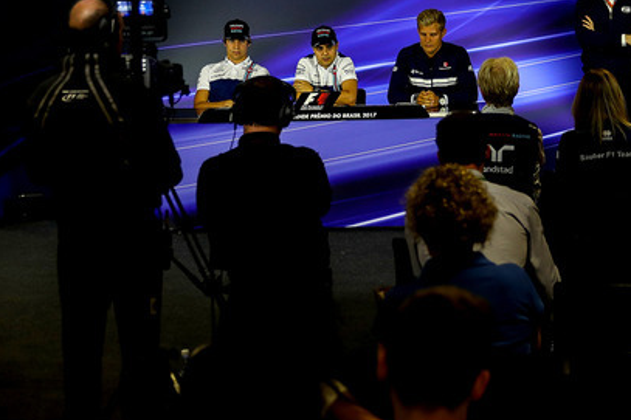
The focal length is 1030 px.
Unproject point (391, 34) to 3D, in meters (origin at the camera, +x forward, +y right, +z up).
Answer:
(8.66, 0.64, 1.47)

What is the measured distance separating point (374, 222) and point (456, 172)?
5443 mm

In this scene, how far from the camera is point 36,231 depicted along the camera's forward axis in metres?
8.62

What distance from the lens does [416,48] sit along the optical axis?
8054 mm

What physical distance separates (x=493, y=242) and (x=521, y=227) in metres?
0.11

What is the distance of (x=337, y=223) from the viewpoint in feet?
26.9

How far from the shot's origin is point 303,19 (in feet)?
28.7

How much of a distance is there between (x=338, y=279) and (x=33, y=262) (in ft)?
7.62

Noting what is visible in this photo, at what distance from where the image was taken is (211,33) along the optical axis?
888 cm

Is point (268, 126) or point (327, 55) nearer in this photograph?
point (268, 126)

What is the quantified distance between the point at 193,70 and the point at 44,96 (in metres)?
5.54

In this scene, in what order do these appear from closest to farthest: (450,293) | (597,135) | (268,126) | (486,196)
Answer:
(450,293) → (486,196) → (268,126) → (597,135)

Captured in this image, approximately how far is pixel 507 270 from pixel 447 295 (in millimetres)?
1066

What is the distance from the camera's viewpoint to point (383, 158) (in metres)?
7.87

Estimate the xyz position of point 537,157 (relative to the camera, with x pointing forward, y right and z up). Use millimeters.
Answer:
(4507, 971, 231)

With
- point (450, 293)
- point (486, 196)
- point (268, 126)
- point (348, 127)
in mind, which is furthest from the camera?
point (348, 127)

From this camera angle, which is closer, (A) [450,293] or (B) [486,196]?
(A) [450,293]

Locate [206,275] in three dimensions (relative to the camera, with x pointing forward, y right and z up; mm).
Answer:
(3917, -409, -246)

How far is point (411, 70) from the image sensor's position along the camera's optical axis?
8022mm

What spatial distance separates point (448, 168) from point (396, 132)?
5.01 m

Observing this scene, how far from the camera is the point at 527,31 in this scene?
855cm

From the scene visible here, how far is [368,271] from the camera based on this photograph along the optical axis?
668 cm

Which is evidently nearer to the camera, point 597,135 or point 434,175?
point 434,175
